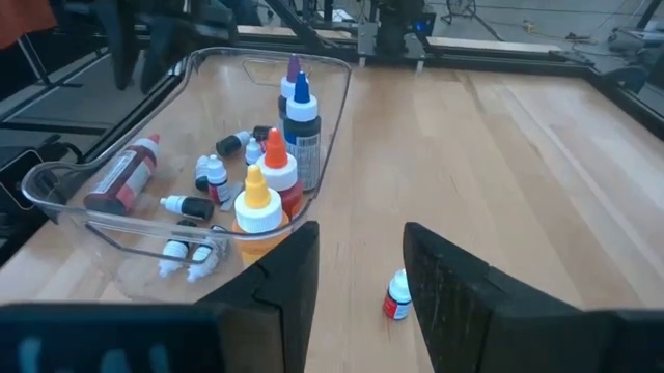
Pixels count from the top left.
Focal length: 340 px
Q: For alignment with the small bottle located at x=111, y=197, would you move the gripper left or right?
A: left
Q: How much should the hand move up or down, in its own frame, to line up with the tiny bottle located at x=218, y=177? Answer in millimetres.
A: down: 48 millimetres
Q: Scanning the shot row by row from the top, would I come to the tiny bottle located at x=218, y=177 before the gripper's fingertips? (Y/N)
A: Y
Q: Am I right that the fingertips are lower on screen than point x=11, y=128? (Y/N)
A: Y
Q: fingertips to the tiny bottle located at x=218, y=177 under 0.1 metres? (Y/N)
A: N
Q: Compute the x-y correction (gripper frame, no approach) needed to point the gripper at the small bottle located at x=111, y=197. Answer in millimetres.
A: left: 202 millimetres, down: 55 millimetres
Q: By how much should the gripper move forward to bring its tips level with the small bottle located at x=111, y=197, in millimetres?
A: approx. 171 millimetres
